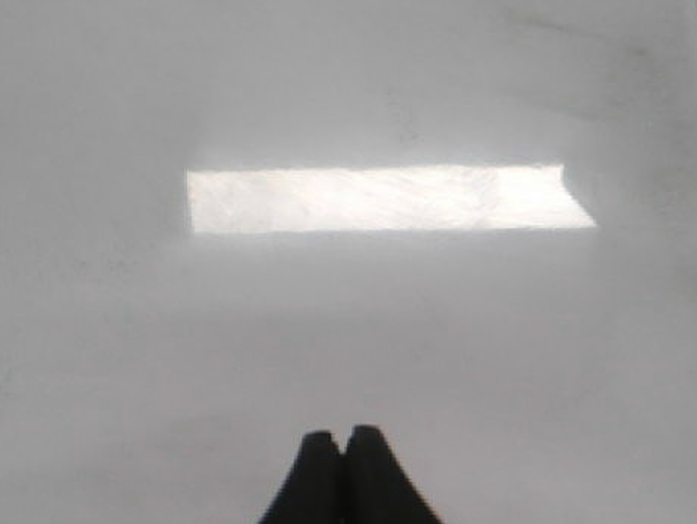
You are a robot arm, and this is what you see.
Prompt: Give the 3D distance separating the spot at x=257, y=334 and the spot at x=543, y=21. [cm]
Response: 11

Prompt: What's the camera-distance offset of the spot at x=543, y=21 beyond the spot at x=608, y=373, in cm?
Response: 3

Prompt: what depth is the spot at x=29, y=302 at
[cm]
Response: 17

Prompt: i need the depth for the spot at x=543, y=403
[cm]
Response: 16

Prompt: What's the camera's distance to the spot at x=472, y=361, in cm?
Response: 17

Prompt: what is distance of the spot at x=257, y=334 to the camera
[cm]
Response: 17

